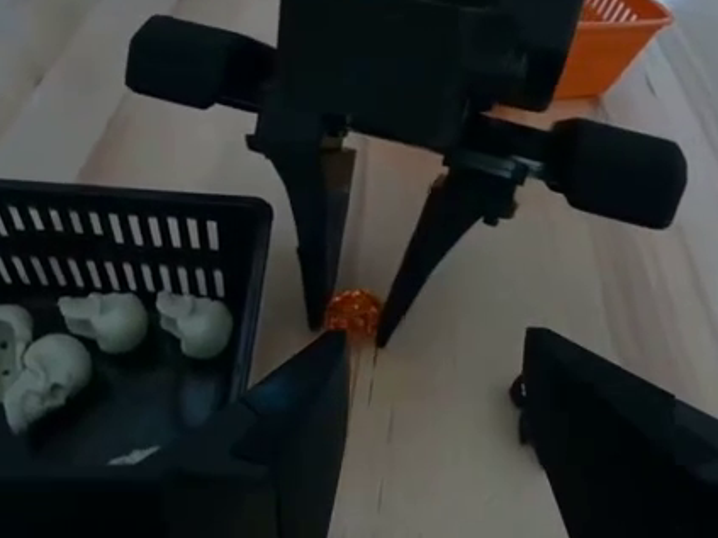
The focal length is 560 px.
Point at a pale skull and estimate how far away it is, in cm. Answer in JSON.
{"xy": [58, 370], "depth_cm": 18.6}
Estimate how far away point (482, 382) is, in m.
0.219
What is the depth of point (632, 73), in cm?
37.4
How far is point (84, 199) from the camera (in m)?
0.185
